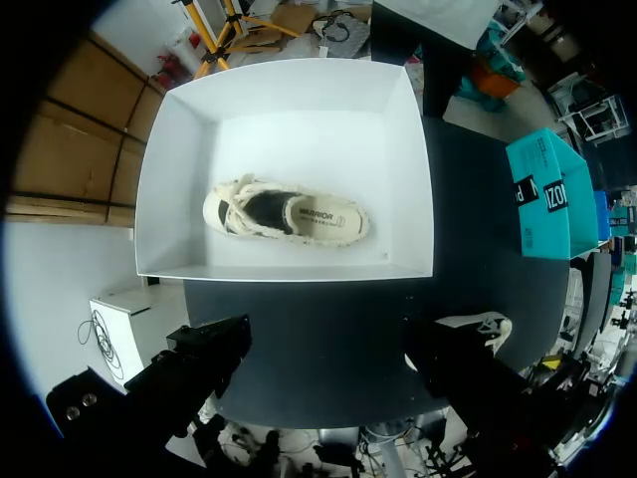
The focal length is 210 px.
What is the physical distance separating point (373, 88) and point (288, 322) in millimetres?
426

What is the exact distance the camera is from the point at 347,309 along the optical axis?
1.132ft

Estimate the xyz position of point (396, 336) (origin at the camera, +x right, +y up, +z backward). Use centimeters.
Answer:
(12.6, -16.5, -34.9)

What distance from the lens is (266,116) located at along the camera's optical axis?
0.337 m

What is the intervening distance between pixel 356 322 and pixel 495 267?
0.331m

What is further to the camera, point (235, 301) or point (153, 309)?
point (153, 309)

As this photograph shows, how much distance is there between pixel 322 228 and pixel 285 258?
81 millimetres

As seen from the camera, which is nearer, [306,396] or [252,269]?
[252,269]

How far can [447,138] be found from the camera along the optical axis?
0.349m

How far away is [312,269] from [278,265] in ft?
0.224

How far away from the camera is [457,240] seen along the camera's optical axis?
1.152ft

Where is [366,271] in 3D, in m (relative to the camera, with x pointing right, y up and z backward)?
(0.053, -0.033, -0.281)

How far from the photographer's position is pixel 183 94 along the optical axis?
8.82 inches

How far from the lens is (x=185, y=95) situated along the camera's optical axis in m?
0.229

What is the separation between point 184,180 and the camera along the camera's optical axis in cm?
30.4

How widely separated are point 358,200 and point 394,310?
20.1cm

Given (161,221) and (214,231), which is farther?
(214,231)

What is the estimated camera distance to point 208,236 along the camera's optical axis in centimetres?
33.6

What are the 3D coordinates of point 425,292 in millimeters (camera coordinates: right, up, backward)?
(178, -83, -350)

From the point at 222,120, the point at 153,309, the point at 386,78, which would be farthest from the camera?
the point at 153,309

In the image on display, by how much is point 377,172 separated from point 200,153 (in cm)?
34.5

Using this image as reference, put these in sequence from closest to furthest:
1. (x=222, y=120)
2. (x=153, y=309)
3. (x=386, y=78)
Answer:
1. (x=386, y=78)
2. (x=222, y=120)
3. (x=153, y=309)

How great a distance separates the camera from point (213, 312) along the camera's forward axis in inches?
13.31
